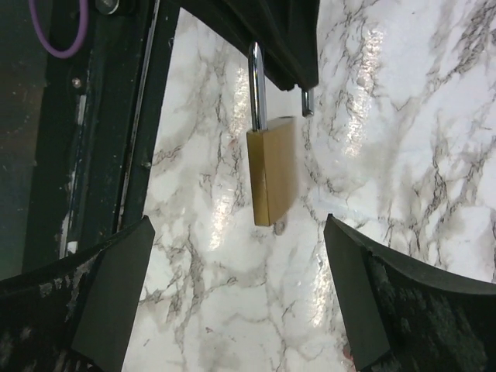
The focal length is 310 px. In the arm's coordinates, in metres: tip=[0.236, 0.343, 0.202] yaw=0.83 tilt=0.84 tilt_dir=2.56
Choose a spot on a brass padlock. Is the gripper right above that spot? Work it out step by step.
Brass padlock: pixel (271, 139)
Where the gripper would land: (274, 197)
Error right in the image ≈ 0.016 m
Error up in the image ≈ 0.043 m
Image right, in the arm's axes = (cos(yaw), sin(yaw)) = (cos(0.83), sin(0.83)) = (0.675, 0.738)
Image up, in the arm's axes = (-sin(yaw), cos(yaw)) = (-0.738, 0.675)
Move = error right · image right + error up · image up = 0.016 · (0.675, 0.738) + 0.043 · (-0.738, 0.675) = (-0.021, 0.041) m
Goal = tip + move = (0.236, 0.343) + (-0.021, 0.041) = (0.215, 0.384) m
Distance to move = √((-0.021)² + 0.041²) = 0.046 m
Lined up (within 0.02 m)? 0.046 ≥ 0.02, so no
